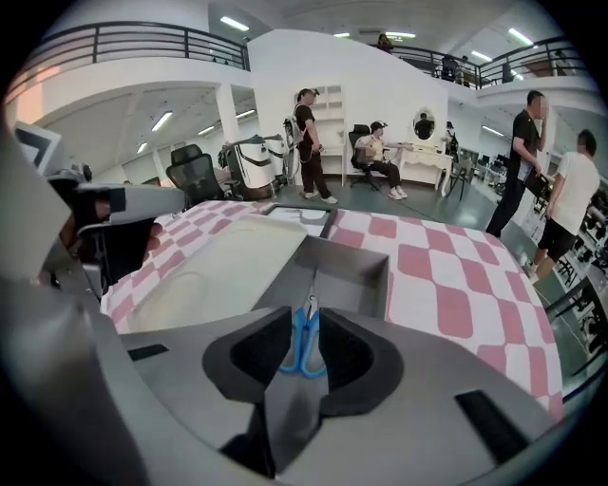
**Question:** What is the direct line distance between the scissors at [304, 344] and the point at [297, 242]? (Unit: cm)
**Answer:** 12.6

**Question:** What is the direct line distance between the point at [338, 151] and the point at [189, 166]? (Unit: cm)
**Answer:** 234.2

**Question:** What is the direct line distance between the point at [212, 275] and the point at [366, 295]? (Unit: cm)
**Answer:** 20.6

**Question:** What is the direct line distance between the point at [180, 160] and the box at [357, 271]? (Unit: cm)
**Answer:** 190.1

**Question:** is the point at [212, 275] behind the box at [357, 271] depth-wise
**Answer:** no

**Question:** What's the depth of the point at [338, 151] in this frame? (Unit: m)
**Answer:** 2.382

